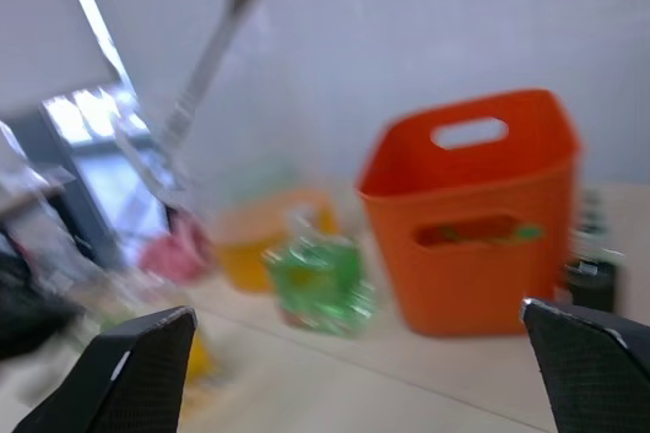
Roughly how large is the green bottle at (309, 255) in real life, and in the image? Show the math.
Physical size: about 13.8 cm
Opposite edges: (291, 209), (341, 336)
Size in pixels = sqrt((341 - 291)^2 + (336 - 209)^2) = 136 px
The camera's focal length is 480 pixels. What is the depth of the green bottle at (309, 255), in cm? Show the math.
Distance from the camera = focal length * physical size / size in pixels = 480 * 13.8 / 136 = 48.7 cm
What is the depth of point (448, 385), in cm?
39.1
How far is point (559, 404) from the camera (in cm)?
8.7
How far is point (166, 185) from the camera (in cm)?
59.2
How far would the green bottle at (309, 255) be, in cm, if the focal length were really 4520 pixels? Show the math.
Distance from the camera = focal length * physical size / size in pixels = 4520 * 13.8 / 136 = 458.6 cm
